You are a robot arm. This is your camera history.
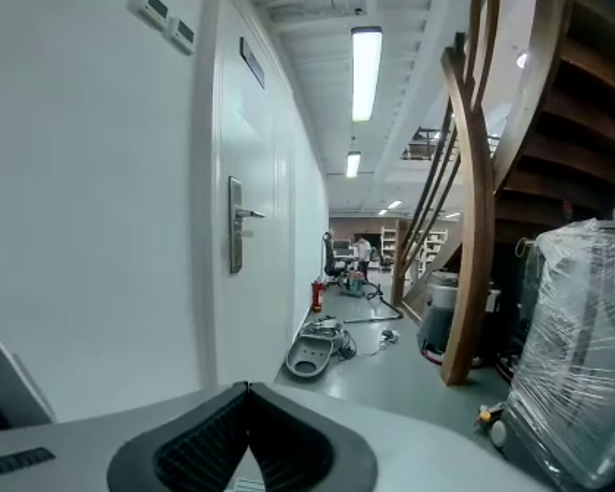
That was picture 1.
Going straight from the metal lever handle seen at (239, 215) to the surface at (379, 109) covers 298.2 cm.
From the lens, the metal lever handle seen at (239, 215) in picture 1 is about 81.4 cm away.
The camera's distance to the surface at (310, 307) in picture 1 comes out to 322.3 cm.
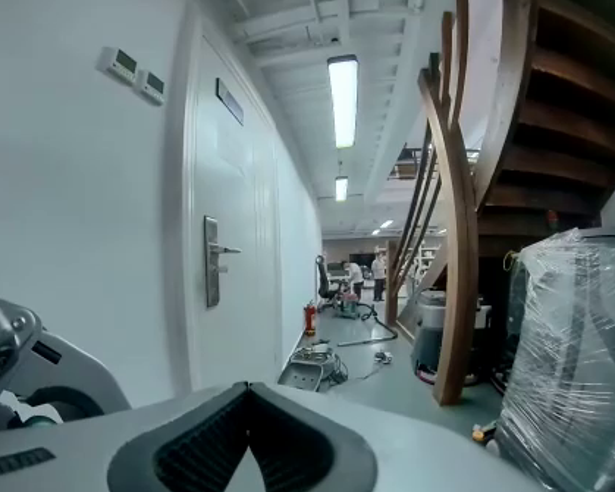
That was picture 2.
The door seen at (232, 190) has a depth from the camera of 106.1 cm.
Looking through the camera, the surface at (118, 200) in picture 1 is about 31.7 cm away.
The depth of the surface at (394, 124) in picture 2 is 255.5 cm.
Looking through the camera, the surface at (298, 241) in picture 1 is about 207.2 cm away.
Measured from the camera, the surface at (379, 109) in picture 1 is 288.7 cm away.
